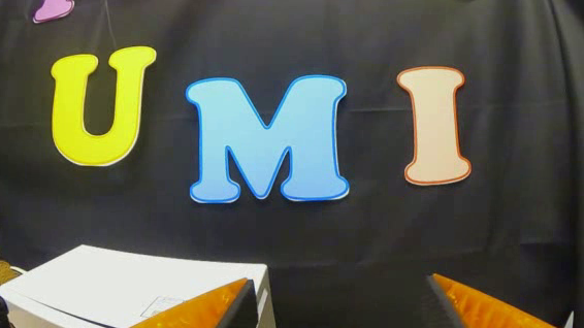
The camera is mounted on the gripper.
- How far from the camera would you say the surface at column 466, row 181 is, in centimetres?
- The distance from the camera to the surface at column 466, row 181 is 68.6 centimetres.
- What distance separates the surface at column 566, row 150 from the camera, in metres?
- The surface at column 566, row 150 appears at a camera distance of 0.561 metres.
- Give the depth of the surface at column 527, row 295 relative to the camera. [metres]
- The surface at column 527, row 295 appears at a camera distance of 0.644 metres.
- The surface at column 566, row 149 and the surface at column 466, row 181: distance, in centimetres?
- The straight-line distance between the surface at column 566, row 149 and the surface at column 466, row 181 is 26.5 centimetres.
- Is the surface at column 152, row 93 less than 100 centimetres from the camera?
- yes
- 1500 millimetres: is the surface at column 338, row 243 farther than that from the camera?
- no
